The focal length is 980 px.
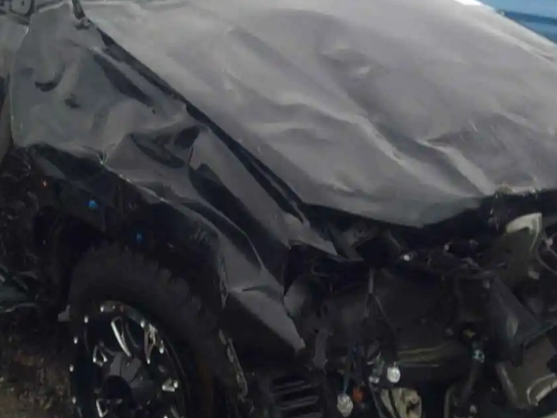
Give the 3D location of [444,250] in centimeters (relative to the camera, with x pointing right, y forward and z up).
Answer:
(39, 237, -10)

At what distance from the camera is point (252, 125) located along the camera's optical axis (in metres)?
2.58

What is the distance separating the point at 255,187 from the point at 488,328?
0.65 meters

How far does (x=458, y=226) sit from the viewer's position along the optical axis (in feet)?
8.01

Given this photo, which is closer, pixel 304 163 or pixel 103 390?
pixel 304 163

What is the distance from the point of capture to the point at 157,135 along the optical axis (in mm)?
2639

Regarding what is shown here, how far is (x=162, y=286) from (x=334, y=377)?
562 mm

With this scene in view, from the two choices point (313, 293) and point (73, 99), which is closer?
point (313, 293)

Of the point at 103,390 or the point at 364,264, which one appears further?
the point at 103,390

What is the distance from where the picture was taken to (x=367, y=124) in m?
2.70

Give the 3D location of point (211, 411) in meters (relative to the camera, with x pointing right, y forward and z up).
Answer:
(-0.18, 2.67, -0.54)

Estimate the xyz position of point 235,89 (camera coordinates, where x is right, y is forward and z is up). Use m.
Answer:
(-0.12, 2.74, 0.34)

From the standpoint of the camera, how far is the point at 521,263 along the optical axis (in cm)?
236

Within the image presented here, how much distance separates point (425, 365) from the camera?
237 cm

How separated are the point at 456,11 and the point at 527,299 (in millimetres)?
1373

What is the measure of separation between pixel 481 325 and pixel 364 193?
1.36 feet

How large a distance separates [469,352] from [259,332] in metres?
0.51

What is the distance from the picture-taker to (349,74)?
9.63 feet

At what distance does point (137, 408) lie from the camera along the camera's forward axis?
295cm

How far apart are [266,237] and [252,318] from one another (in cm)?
20

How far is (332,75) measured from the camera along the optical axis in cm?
292
